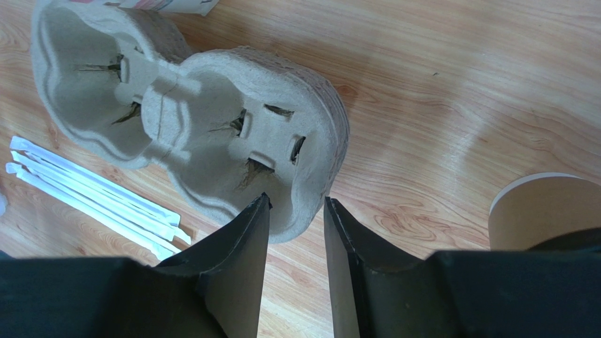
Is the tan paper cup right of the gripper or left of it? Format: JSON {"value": "right"}
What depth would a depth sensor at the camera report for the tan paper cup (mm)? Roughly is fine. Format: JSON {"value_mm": 145}
